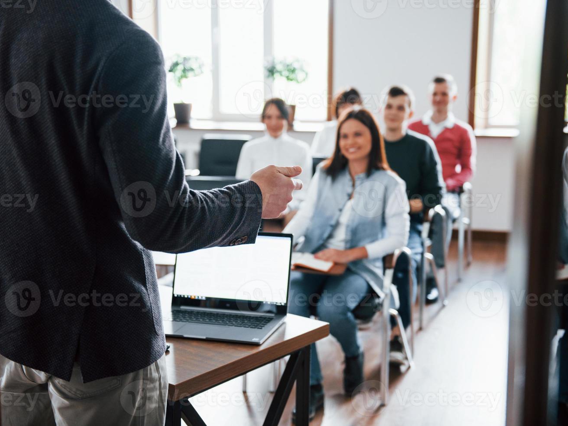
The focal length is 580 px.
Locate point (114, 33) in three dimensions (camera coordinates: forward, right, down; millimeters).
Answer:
(814, -239, -253)

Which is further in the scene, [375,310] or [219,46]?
[219,46]

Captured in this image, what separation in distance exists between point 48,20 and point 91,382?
0.54 m

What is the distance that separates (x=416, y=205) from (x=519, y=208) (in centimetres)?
312

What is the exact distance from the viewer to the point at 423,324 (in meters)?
3.58

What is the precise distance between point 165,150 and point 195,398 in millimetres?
1979

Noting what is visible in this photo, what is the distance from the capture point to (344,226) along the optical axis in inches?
109

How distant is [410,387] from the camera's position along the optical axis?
2.70 meters

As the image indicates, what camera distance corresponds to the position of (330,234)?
9.18ft

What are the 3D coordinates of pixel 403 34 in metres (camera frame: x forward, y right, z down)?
(5.78, 1.19, -1.79)

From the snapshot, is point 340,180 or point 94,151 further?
point 340,180

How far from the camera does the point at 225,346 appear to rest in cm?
136

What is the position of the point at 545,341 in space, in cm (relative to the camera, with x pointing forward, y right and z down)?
(37, 17, 8)

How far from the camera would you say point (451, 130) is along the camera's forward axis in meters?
4.60

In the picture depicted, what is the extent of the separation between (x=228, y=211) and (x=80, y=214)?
22 centimetres

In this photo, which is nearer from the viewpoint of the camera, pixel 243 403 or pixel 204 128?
pixel 243 403

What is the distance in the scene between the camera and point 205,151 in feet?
15.3

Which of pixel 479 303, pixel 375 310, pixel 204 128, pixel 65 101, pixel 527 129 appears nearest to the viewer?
pixel 527 129

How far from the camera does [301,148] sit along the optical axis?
172 inches

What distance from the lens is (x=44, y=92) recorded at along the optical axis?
827mm

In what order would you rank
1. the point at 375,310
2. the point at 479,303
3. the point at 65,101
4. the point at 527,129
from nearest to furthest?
the point at 527,129 → the point at 65,101 → the point at 375,310 → the point at 479,303

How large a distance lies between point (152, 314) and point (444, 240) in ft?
11.2

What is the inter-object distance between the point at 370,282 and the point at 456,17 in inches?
155
